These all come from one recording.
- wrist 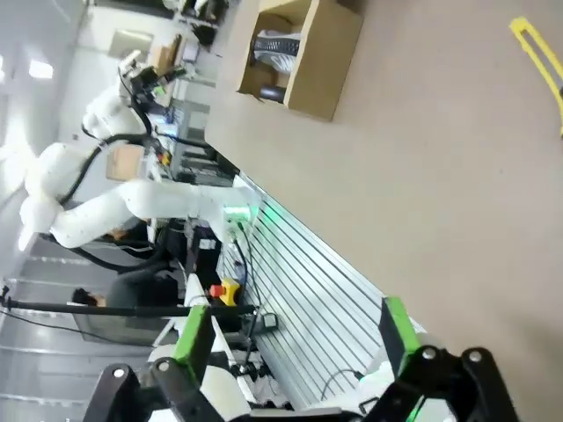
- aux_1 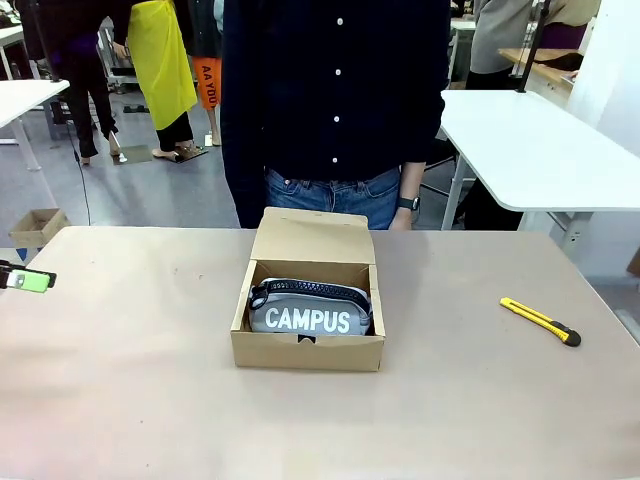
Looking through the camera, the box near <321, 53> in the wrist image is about 0.42 metres away.
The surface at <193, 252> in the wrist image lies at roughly 2.43 metres from the camera.
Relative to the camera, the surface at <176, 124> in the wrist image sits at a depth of 2.23 metres.
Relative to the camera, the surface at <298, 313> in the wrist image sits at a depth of 0.75 metres.
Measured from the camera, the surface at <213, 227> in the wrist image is 1.01 metres away.
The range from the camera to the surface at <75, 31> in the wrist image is 3.89 metres.
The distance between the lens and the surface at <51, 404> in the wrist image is 2.33 metres.
